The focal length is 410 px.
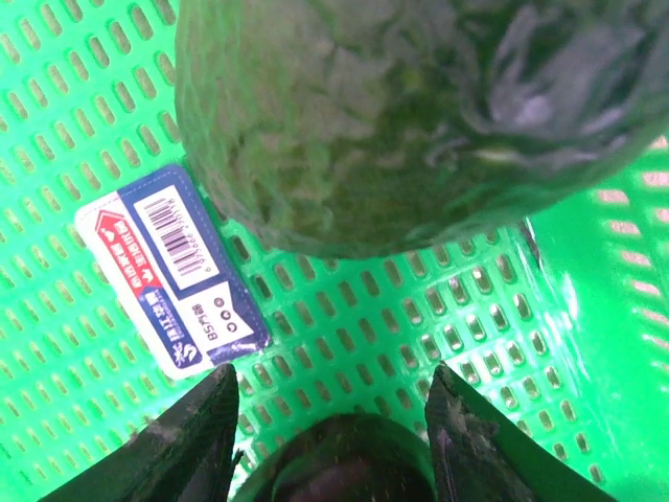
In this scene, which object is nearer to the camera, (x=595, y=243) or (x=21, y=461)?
(x=595, y=243)

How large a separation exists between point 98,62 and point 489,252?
10.9 cm

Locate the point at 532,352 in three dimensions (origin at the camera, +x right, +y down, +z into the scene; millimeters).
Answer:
(55, 29, 112)

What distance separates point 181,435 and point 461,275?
0.248 feet

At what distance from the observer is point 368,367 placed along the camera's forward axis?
0.381ft

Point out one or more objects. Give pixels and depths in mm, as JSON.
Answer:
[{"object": "dark glossy fruit", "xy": [345, 464], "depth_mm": 87}]

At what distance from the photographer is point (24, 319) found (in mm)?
120

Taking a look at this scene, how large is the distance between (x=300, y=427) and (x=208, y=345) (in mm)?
37

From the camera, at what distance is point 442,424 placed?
0.269 ft

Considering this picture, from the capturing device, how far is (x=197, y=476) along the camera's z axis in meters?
0.07

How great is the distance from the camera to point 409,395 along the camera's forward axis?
11.8 centimetres

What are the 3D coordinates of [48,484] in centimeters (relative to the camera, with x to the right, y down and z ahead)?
(-9.4, 7.9, 13.6)

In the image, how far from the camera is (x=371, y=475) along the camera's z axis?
3.31 inches

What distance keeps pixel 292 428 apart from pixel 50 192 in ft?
0.31

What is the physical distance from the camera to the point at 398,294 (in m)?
0.11

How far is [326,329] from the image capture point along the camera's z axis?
114 mm

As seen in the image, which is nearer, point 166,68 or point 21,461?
point 166,68
